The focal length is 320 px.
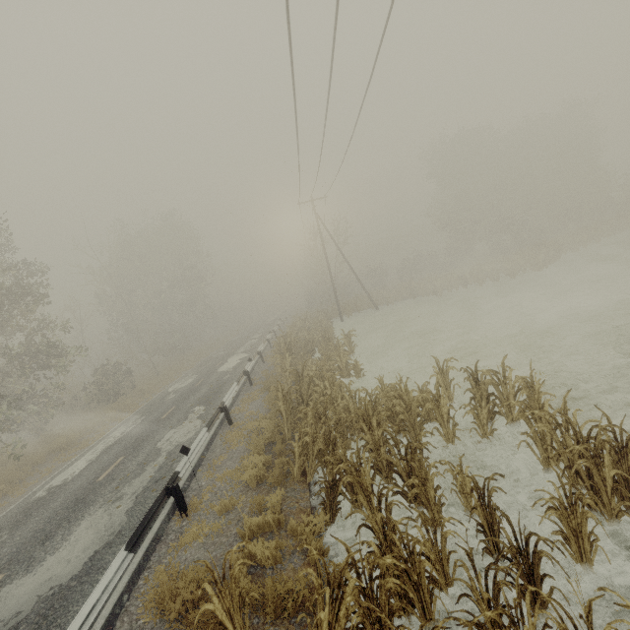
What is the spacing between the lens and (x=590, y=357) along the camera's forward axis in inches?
407

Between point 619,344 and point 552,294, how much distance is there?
905cm

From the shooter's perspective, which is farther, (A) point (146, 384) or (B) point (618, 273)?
(A) point (146, 384)

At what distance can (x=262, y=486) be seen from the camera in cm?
809

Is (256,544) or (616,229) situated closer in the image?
(256,544)

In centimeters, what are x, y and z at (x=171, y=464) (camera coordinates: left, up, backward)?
(481, -500, -1057)

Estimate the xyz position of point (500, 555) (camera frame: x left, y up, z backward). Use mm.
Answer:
(-2246, -2913, -3812)

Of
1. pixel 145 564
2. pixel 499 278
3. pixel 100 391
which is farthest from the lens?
pixel 499 278

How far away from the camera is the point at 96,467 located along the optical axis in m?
12.3

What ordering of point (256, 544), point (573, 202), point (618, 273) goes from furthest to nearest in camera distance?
point (573, 202) → point (618, 273) → point (256, 544)

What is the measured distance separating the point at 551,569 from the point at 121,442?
15735mm

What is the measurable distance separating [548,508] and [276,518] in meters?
4.85

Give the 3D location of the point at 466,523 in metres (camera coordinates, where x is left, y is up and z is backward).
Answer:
(-2.79, -3.84, -5.82)

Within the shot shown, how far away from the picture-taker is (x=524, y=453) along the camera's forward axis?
23.4 ft

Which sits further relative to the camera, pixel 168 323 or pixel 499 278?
pixel 168 323

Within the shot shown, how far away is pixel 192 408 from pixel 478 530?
46.9ft

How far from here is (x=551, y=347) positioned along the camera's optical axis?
39.2ft
